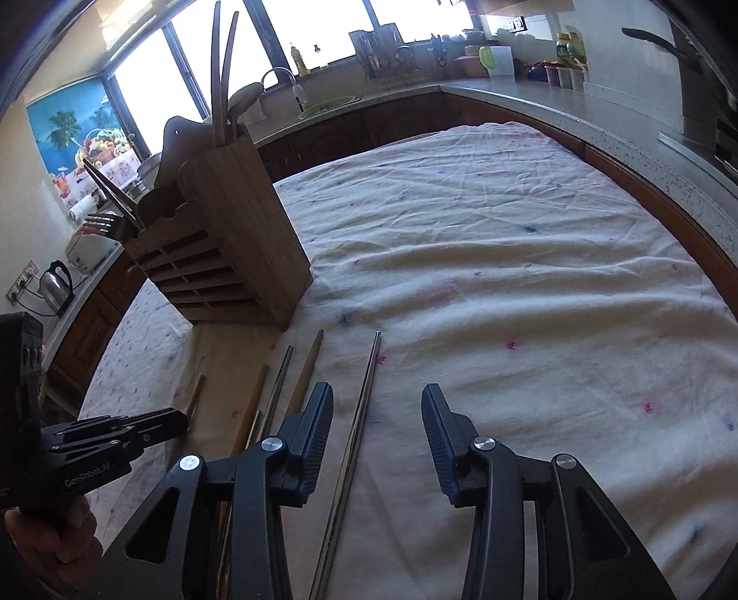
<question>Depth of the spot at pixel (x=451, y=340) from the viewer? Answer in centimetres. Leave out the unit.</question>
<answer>15.8</answer>
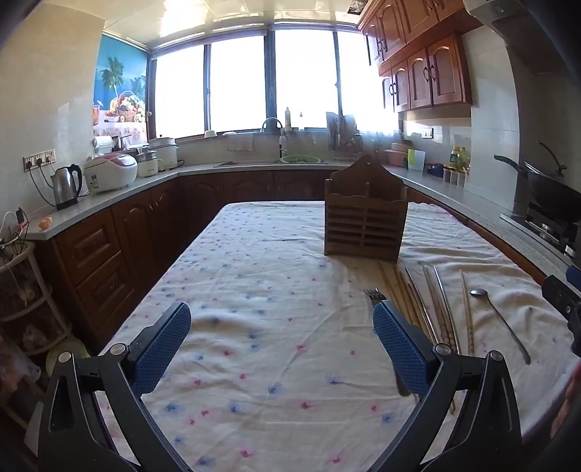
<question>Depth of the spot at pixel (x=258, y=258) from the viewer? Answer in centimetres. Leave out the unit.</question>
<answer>40.5</answer>
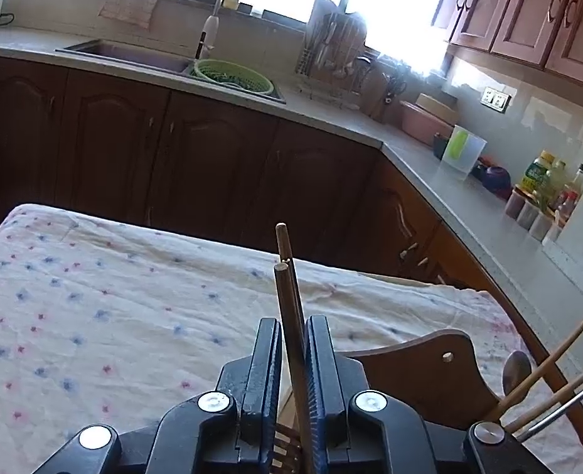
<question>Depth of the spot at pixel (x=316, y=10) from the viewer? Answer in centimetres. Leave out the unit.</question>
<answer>138.9</answer>
